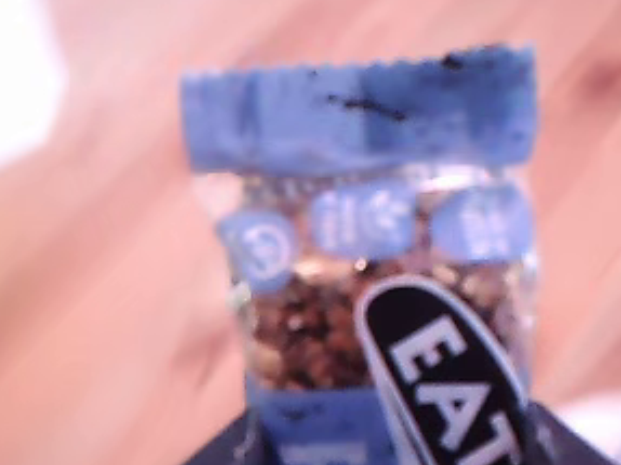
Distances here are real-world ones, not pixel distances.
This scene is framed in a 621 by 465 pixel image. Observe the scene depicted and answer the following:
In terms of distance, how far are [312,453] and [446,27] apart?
652 millimetres

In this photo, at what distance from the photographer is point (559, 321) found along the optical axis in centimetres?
49.8

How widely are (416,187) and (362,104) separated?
0.45 inches

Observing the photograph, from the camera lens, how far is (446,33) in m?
0.728

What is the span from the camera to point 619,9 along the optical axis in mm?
682

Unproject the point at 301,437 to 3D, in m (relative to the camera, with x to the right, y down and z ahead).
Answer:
(-0.001, 0.025, 0.118)

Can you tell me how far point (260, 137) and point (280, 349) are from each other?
0.025 meters

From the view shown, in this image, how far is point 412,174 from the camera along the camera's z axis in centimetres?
10.9

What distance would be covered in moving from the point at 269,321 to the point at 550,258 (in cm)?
43.8

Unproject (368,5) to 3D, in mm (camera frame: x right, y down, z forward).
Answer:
(46, -180, 770)

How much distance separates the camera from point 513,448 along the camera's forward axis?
11.8cm

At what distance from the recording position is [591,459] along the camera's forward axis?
0.361 ft

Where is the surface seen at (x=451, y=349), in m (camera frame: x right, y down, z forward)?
(0.016, 0.014, 0.114)

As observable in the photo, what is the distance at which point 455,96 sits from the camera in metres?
0.106

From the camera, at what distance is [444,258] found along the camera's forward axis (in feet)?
0.364

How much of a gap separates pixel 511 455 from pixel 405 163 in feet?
0.127

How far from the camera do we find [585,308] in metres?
0.498

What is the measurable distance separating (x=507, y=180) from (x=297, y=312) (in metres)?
0.029
